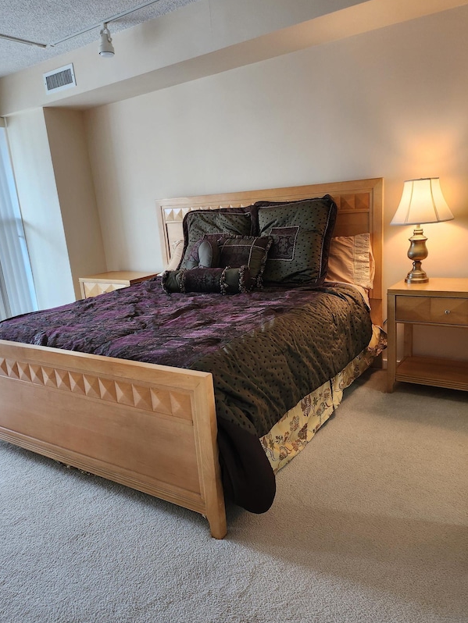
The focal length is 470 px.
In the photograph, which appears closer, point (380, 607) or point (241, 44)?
point (380, 607)

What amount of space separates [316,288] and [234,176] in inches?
52.6

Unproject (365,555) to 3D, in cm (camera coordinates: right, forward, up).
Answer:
(45, 158, -83)

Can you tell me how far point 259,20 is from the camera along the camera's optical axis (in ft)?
8.90

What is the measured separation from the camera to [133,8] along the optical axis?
2957mm

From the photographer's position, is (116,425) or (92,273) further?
(92,273)

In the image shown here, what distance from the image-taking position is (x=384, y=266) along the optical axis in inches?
122

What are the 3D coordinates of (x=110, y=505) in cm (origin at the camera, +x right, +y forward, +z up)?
(-52, 197, -82)

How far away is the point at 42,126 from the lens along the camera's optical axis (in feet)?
13.6

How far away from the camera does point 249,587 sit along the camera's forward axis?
149 centimetres

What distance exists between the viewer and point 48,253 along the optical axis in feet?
14.7

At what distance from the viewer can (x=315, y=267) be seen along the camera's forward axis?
115 inches

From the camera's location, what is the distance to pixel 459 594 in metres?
1.40

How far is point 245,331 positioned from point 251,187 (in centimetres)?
183

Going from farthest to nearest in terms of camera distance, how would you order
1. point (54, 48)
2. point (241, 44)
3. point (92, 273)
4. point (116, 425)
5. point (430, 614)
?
1. point (92, 273)
2. point (54, 48)
3. point (241, 44)
4. point (116, 425)
5. point (430, 614)

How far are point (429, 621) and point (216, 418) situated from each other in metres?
0.86

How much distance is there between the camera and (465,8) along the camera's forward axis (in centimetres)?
252

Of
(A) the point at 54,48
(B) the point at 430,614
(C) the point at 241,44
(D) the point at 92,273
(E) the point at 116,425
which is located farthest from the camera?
(D) the point at 92,273

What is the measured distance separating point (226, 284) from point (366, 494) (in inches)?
57.9

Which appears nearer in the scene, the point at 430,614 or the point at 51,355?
the point at 430,614

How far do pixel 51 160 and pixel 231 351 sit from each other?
3237mm

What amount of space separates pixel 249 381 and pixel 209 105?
8.58 ft

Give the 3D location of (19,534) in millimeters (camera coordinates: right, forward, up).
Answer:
(-851, 1842, -884)
